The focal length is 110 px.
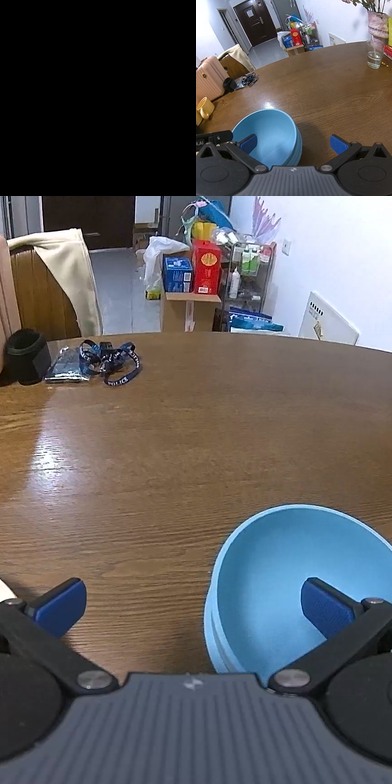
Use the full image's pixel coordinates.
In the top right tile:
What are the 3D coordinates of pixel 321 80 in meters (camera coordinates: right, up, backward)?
(0.109, 0.072, -0.430)

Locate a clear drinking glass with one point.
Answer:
[375,55]

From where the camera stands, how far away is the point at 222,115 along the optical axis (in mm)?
471

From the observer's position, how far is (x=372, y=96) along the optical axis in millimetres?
313

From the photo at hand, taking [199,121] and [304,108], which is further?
[199,121]

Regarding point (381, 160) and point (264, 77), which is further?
point (264, 77)

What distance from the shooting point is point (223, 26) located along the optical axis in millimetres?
2336

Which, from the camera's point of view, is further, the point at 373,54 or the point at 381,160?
the point at 373,54

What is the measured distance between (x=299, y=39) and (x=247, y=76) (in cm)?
152.5

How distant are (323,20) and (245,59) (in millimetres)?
1279

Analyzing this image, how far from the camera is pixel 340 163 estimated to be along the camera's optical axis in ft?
0.19

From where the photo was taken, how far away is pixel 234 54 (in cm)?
70.2

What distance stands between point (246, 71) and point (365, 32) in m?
0.99

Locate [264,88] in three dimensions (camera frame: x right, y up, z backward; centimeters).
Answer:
(-13.5, 4.3, -50.1)

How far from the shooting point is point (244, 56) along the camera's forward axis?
2.408 feet

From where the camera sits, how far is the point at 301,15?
2.29 meters

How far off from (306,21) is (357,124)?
258.6cm

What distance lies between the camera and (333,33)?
1.25 m
